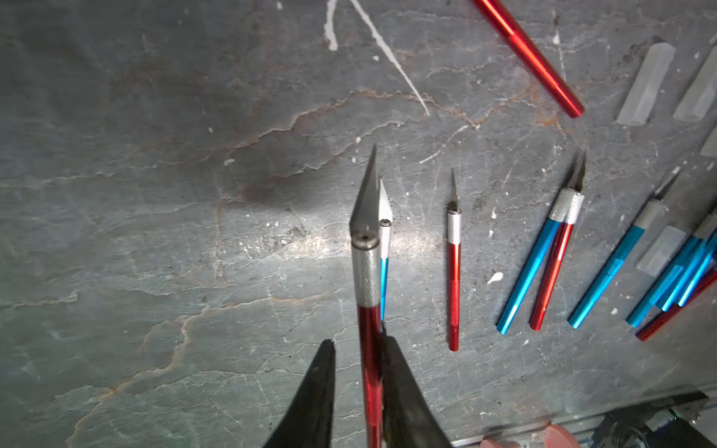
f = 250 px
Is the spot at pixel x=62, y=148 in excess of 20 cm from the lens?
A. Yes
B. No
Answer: B.
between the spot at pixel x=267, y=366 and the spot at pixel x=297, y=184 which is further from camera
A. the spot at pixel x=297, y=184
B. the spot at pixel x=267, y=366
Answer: B.
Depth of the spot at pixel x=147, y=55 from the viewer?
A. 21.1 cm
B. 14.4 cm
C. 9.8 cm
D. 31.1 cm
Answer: C.
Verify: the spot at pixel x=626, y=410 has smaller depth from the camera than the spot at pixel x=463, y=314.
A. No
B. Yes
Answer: A.
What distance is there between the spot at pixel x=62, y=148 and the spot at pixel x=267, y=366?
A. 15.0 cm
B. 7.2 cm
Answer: A.
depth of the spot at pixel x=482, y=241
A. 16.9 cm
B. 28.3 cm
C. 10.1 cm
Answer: A.
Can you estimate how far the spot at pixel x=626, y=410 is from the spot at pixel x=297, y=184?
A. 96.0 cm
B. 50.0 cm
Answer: B.
